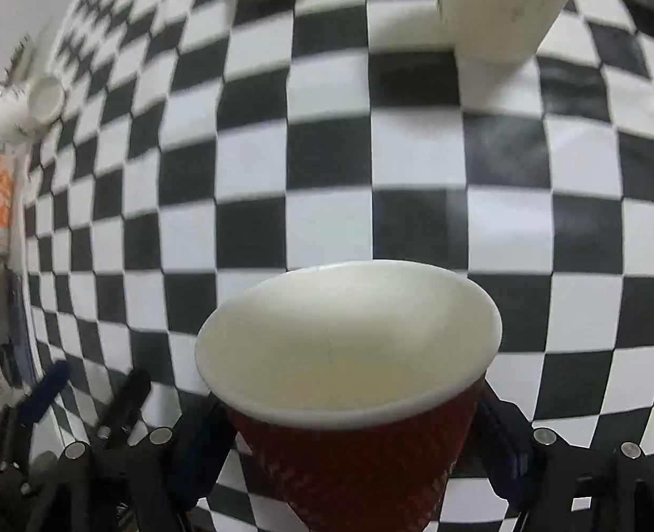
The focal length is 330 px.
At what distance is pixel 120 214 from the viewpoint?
0.212 metres

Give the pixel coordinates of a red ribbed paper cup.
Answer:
(355, 474)

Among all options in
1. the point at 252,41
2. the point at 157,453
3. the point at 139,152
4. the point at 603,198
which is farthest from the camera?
the point at 139,152

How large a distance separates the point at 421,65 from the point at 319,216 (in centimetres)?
10.0

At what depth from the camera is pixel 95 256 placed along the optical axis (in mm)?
225

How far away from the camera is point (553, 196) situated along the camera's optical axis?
132 mm

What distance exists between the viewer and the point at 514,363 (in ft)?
0.470

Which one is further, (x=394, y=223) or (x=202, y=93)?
(x=202, y=93)

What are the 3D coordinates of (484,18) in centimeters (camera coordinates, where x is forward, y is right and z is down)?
(10.2, 6.7, -11.3)

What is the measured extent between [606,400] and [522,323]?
0.082m

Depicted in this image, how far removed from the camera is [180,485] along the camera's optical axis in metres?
0.063

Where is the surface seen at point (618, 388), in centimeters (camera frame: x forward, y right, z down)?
(12.3, 16.9, 7.0)

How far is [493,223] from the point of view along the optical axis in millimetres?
143

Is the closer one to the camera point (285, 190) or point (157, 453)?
point (157, 453)

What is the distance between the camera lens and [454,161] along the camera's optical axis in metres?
0.146

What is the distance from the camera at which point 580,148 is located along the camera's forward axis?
125mm

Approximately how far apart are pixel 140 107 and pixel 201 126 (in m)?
0.075

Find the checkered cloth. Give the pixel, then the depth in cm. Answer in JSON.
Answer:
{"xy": [407, 178], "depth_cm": 15.3}

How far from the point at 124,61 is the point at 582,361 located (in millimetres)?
406
